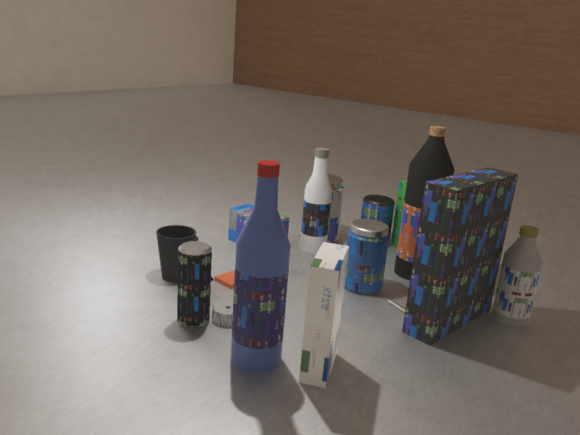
<question>What is the Euclidean distance between the bottle at <317, 205> and the box at <323, 313>? Round it. Tell me briefly.</question>
<answer>Close to 50 cm.</answer>
<question>Is the distance from the camera to pixel <314, 187> smaller than the distance from the camera to the box at <323, 313>?</question>
<answer>no</answer>
<question>How far back from the lens is the bottle at <317, 205>? Round it. Tell me briefly.</question>
<answer>Estimated at 124 cm.</answer>
<question>Please verify whether the lens is less than 43 cm from pixel <279, 283>.</question>
<answer>no</answer>
<question>distance from camera to the gear at <223, 313>? Round it. Tell me briefly.</question>
<answer>Approximately 93 cm.</answer>
<question>Next, the distance between pixel <189, 323> and pixel <314, 187>. Round it. Tell me briefly.</question>
<answer>My estimate is 45 cm.</answer>
<question>Pick the nearer of pixel <543, 286> and pixel <189, 323>. Tell me briefly.</question>
<answer>Pixel <189, 323> is nearer.</answer>
<question>What is the depth value of pixel <362, 280>? Round it. Tell me briefly.</question>
<answer>That's 108 cm.</answer>
